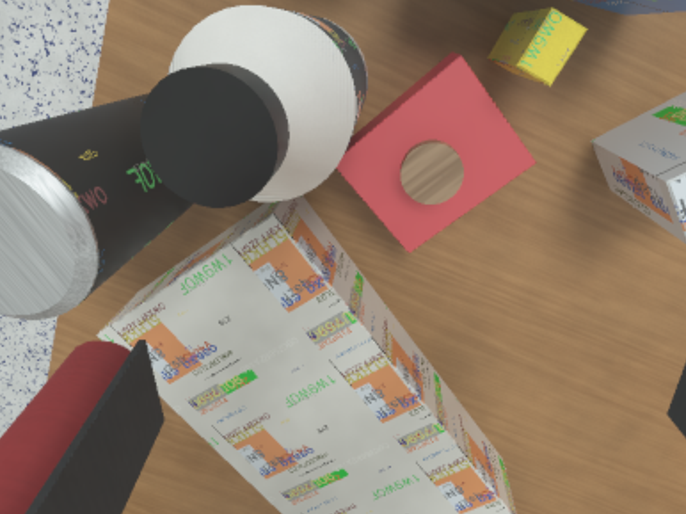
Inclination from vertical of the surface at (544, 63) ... 90°
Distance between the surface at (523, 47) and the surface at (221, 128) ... 4.9 inches
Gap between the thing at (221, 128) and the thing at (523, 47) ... 2.2 inches
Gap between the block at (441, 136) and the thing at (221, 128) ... 0.2 inches
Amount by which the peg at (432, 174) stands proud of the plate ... 0.3 inches
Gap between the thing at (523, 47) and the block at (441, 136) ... 0.4 inches
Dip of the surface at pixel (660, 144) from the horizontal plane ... 90°
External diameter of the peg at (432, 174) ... 1.1 inches
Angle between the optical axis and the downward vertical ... 25°
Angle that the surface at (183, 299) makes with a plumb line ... 90°
